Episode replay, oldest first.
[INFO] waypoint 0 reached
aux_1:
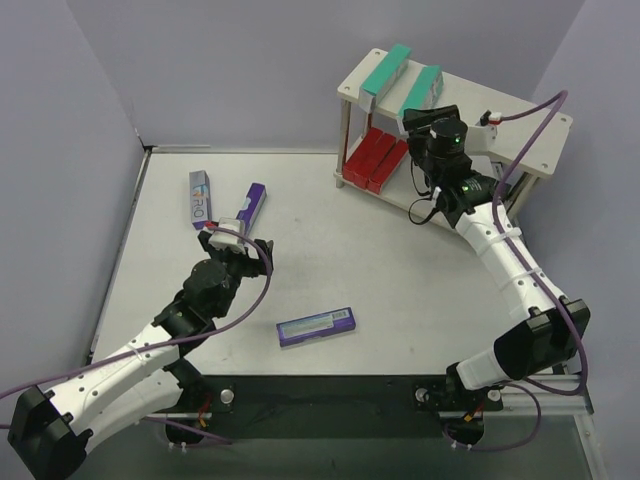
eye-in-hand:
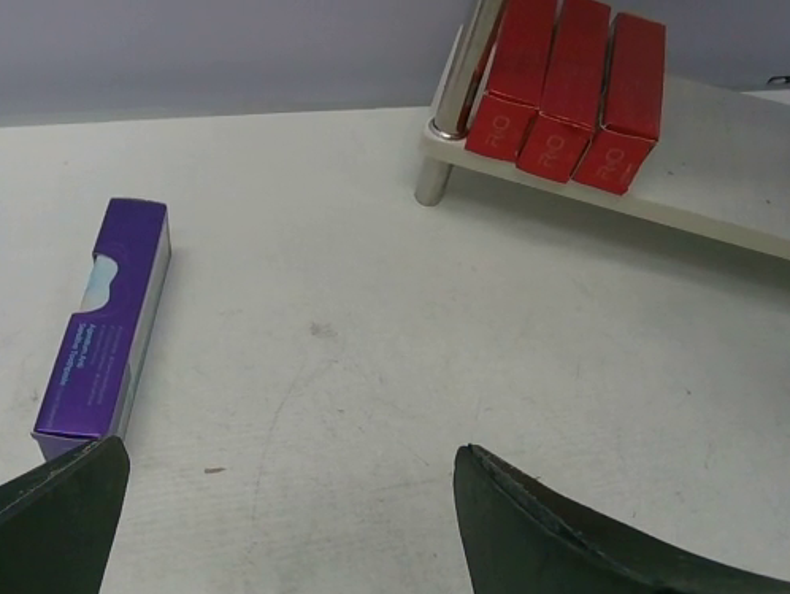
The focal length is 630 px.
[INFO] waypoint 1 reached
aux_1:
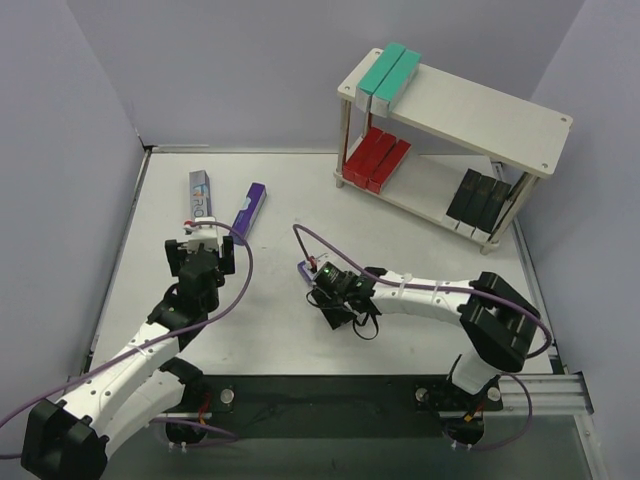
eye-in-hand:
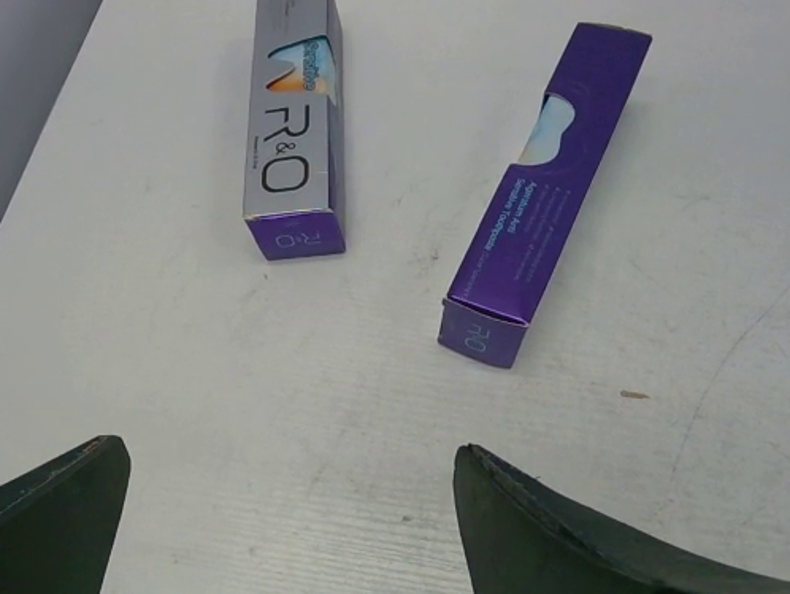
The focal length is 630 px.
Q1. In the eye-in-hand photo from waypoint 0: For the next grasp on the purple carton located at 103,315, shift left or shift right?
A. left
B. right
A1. A

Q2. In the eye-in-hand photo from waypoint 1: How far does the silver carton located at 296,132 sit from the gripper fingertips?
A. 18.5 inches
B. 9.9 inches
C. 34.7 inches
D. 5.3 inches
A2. B

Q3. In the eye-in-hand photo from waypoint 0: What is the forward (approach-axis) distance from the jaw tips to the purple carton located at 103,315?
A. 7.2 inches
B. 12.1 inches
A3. A

